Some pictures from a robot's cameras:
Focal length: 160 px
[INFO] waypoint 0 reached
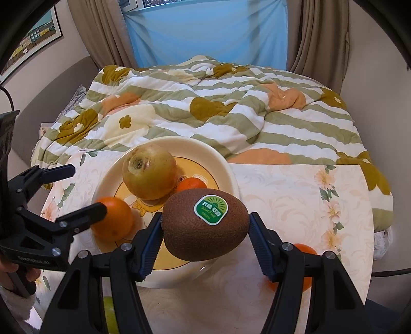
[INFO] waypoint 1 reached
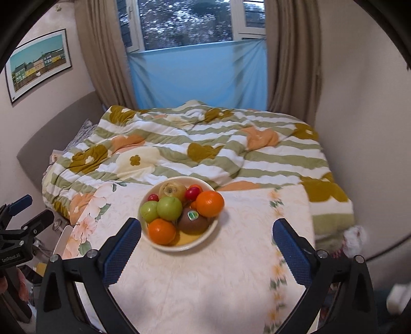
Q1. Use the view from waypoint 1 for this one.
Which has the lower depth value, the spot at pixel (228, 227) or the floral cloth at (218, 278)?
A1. floral cloth at (218, 278)

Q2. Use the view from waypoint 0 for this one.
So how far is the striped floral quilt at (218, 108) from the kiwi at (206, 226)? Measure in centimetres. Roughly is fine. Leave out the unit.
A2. 54

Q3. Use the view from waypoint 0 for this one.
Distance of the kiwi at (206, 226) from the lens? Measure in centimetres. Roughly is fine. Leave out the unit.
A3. 9

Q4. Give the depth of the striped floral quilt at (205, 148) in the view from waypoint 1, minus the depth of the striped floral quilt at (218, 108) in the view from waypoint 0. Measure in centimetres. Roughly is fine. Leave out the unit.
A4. 24

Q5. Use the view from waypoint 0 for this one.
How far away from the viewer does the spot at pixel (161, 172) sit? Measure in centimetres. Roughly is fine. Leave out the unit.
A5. 17

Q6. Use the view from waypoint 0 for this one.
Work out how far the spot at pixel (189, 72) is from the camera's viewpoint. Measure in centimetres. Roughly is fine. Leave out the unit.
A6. 79

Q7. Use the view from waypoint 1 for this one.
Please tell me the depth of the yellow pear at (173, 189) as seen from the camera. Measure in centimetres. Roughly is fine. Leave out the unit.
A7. 35

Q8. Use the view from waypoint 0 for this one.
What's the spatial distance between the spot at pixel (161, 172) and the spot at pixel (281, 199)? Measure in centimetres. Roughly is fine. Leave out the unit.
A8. 16

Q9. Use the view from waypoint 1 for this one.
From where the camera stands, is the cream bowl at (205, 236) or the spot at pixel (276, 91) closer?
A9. cream bowl at (205, 236)

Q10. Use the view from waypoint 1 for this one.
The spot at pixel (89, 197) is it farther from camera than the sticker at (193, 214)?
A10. Yes.

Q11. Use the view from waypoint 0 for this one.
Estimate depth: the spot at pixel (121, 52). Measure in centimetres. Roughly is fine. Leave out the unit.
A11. 90

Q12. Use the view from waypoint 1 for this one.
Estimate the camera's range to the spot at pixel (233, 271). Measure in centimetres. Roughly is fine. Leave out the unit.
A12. 27

